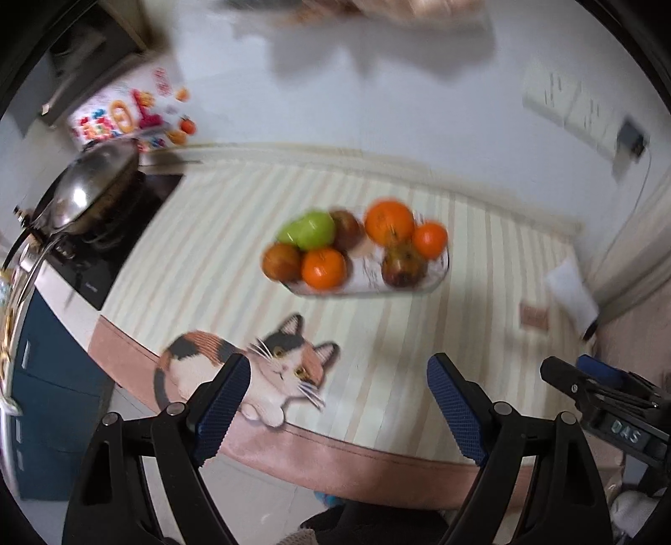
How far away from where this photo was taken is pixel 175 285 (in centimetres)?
39.8

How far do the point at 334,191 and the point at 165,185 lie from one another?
45.8 centimetres

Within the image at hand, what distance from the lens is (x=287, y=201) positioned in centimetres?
47.6

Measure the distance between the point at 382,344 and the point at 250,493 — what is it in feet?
3.430

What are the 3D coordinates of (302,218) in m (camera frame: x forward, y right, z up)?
(0.324, -0.044, 0.086)

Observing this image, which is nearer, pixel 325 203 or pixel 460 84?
pixel 460 84

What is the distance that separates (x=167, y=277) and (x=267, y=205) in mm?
240

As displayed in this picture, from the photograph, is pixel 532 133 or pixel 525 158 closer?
pixel 532 133

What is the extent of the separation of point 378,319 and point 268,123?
449 mm

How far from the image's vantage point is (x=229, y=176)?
52.7 cm

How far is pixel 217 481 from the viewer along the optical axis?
817mm

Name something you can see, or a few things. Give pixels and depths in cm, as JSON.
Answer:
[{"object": "tray", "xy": [438, 279], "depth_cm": 36.1}, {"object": "green apple", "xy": [311, 229], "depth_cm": 31.9}]

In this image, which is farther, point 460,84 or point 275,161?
point 275,161

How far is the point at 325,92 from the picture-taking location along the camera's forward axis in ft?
1.198

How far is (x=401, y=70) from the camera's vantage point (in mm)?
293

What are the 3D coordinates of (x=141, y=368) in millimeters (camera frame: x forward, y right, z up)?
(327, -330, -143)

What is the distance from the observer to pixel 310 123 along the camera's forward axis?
0.438 meters

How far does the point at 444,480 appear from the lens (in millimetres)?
249
